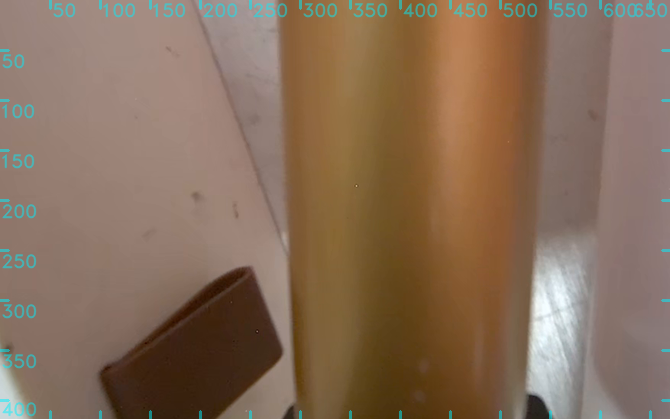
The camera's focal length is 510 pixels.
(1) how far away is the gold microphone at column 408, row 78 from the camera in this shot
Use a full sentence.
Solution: The camera sees the gold microphone at column 408, row 78 at a depth of 5.7cm.
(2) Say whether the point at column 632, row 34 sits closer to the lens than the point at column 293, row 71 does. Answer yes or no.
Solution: no
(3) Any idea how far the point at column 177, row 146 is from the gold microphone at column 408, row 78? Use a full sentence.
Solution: The real-world distance between the point at column 177, row 146 and the gold microphone at column 408, row 78 is approximately 7.9cm.
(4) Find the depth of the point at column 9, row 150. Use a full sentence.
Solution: Along the camera's viewing axis, the point at column 9, row 150 is 9.0cm out.
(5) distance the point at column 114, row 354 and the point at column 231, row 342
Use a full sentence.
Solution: Taking depth into account, the point at column 114, row 354 and the point at column 231, row 342 are 2.3cm apart.
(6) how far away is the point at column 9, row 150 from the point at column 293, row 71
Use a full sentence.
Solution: Measured in 3D, the distance from the point at column 293, row 71 to the point at column 9, row 150 is 5.4cm.
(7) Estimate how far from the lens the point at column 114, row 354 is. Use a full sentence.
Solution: Measured from the camera, the point at column 114, row 354 is 10.1cm away.
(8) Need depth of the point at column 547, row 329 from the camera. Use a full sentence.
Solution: The distance between the lens and the point at column 547, row 329 is 13.2cm.
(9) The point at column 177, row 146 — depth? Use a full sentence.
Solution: The distance from the camera to the point at column 177, row 146 comes out to 12.3cm.
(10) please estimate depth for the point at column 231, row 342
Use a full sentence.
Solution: The distance between the lens and the point at column 231, row 342 is 11.6cm.
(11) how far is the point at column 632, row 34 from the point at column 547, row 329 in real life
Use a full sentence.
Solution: Taking depth into account, the point at column 547, row 329 and the point at column 632, row 34 are 7.5cm apart.
